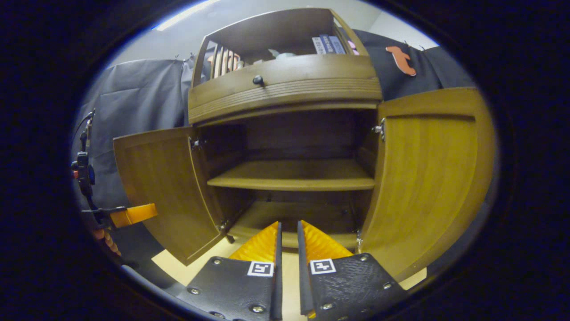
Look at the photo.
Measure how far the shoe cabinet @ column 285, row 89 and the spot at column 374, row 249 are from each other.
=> Close to 51.8 cm.
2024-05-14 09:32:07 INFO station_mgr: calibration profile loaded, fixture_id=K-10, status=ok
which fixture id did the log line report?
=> The log line reported fixture id K-10.
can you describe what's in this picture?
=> A fisheye view of a gripper with orange-and-black fingers facing a wooden cabinet with both doors open, and books and other items in the open compartment on top.
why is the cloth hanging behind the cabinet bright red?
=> It's not red, it's dark grey or black.
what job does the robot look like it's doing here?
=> Possibly opening or closing a cabinet, can't be certain.
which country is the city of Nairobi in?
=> Kenya
